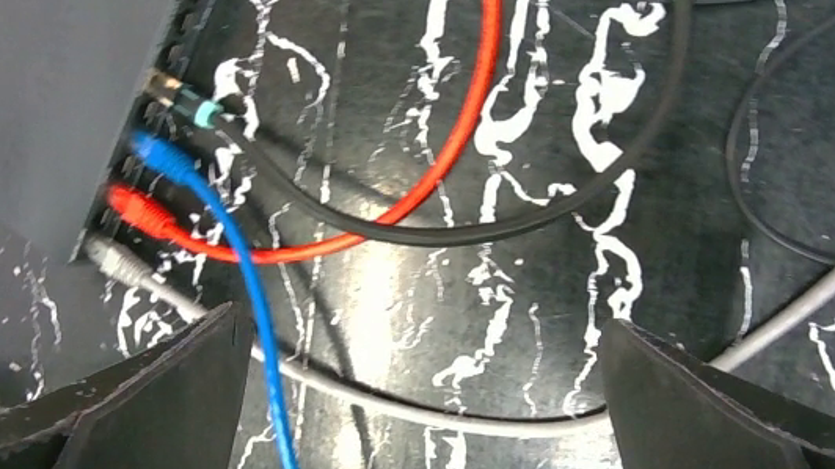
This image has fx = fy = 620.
If the camera turned toward the red plug and badly overshot, from which edge of the view would the red plug leave, right or left?
=> right
To push the red plug aside, should the gripper travel along the left or right part of the frame?
=> left
Does dragging the chunky black adapter block at column 98, row 3 leftward take it away from the middle of the image?
=> yes
Suppose the chunky black adapter block at column 98, row 3 were carried across to the other side of the gripper. Would the gripper then be to the right of it, as the camera sees it?
=> no
